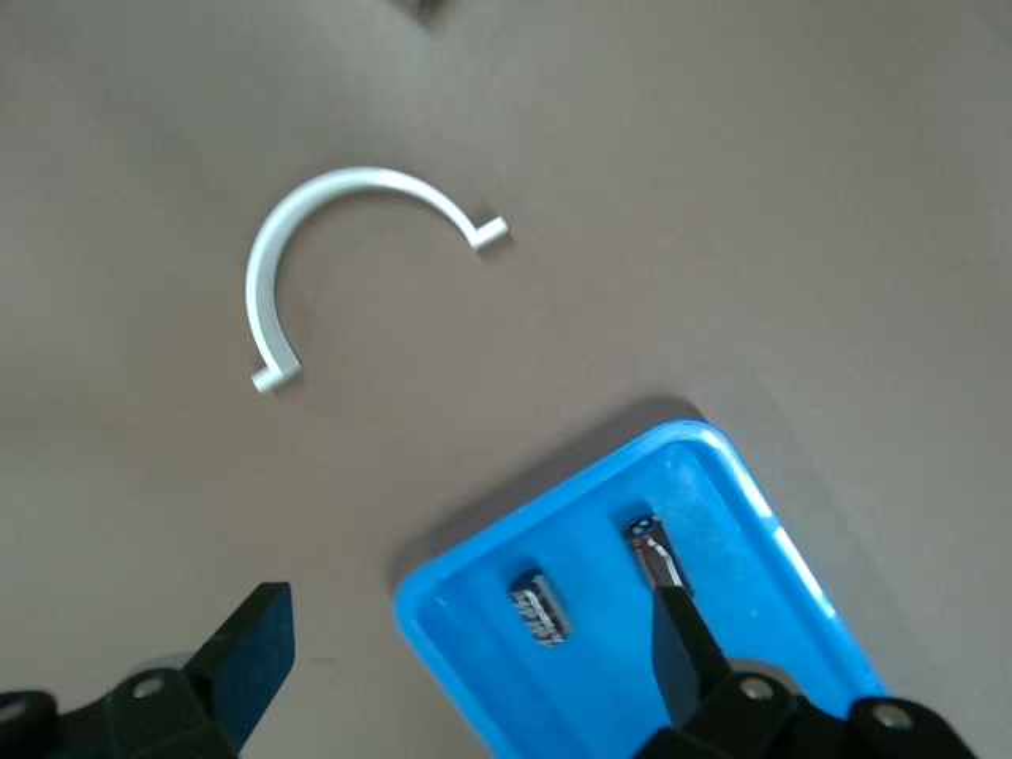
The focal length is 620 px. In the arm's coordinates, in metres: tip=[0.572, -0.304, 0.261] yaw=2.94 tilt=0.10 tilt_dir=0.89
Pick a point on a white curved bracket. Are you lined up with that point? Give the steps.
White curved bracket: pixel (332, 185)
Going straight down, the gripper lands at: (513, 408)
Offset right in the image ≈ -0.109 m
Offset up in the image ≈ 0.150 m
Image right, in the arm's axes = (cos(yaw), sin(yaw)) = (cos(2.94), sin(2.94)) = (-0.980, 0.200)
Image up, in the arm's axes = (-sin(yaw), cos(yaw)) = (-0.200, -0.980)
Move = offset right * image right + offset up * image up = -0.109 * (-0.980, 0.200) + 0.150 * (-0.200, -0.980) = (0.077, -0.169) m
Goal = tip + move = (0.572, -0.304) + (0.077, -0.169) = (0.649, -0.473) m
Distance to move = sqrt(0.077^2 + (-0.169)^2) = 0.186 m
Lined up (within 0.02 m)? 0.186 >= 0.02, so no
